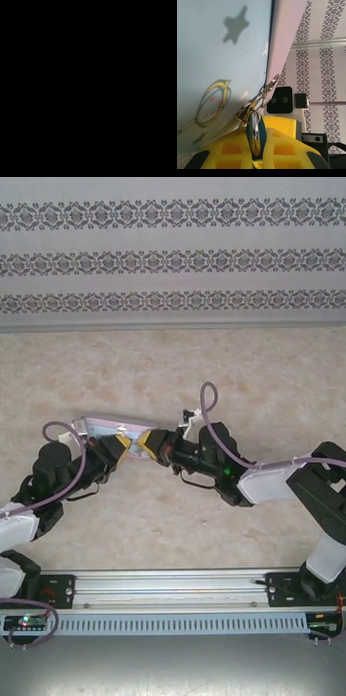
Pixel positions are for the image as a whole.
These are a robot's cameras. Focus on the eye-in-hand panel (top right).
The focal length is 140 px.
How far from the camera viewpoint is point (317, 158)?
0.196ft

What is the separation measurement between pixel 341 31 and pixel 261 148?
0.859 meters

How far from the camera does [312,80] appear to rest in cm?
79.8

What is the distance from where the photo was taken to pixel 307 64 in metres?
0.833

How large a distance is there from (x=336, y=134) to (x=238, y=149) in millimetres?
761

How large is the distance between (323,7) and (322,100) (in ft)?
1.476

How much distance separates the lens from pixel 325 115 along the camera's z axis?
2.386 feet

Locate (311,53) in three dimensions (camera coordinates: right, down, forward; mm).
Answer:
(304, -188, 844)

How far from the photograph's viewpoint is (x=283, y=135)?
0.079 meters

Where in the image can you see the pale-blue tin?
[200,52]

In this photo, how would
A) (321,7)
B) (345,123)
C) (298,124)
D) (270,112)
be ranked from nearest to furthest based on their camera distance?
(298,124) < (270,112) < (321,7) < (345,123)

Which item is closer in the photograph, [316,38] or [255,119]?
[255,119]

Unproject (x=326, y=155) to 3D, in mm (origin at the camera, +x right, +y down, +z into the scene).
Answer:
(73, 79, 155)

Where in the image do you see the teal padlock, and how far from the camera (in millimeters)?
(254, 136), 70 millimeters

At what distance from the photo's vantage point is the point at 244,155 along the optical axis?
6.0 centimetres

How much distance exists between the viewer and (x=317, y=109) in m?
0.746

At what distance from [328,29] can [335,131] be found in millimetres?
528

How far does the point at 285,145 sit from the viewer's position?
2.85 inches

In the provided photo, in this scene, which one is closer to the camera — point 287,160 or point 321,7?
point 287,160
